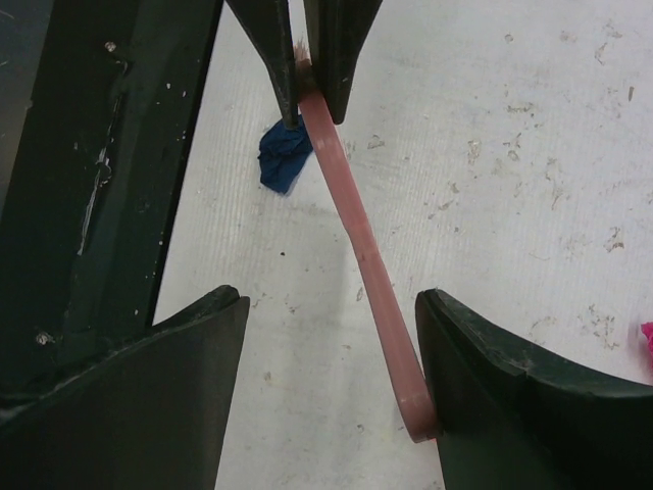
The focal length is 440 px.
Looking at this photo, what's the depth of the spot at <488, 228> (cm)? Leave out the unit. 35.0
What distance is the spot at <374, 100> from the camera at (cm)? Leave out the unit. 36.1
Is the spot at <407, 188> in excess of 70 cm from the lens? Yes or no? No.
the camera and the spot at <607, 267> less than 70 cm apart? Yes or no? Yes.
